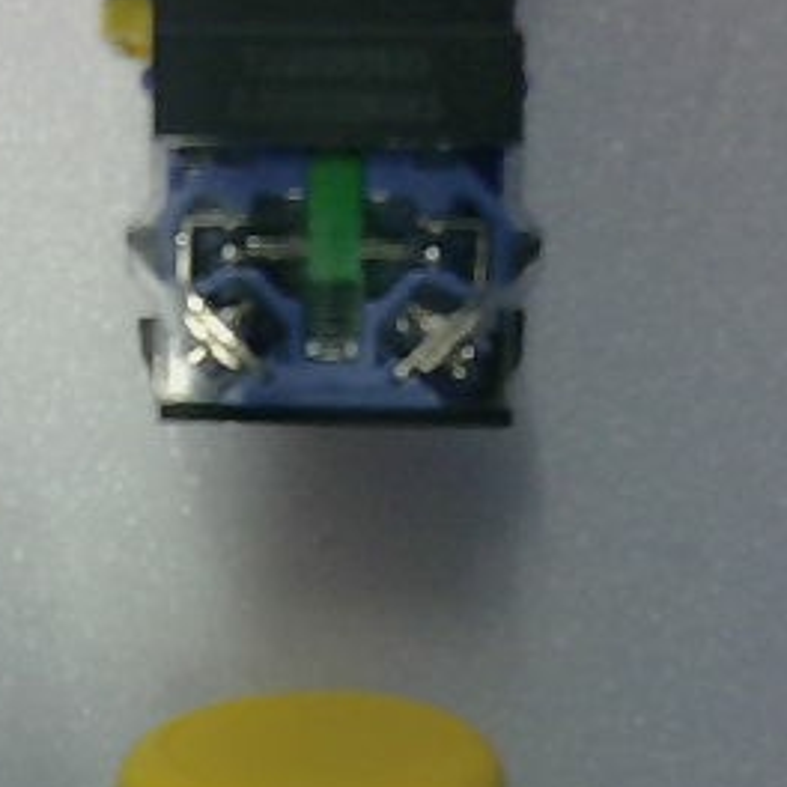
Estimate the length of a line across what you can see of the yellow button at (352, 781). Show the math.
Actual size ≈ 3.9 cm
Opposite edges: (120, 781), (502, 781)
Size in pixels = 502 - 120 = 382 px
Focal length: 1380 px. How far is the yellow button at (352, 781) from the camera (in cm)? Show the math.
Depth = focal length * actual size / size in pixels = 1380 * 3.9 / 382 = 14.1 cm
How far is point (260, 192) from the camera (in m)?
0.12
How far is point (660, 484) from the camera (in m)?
0.16
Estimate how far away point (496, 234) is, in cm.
12.3
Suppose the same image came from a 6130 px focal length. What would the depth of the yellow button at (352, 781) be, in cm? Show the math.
Depth = focal length * actual size / size in pixels = 6130 * 3.9 / 382 = 62.6 cm
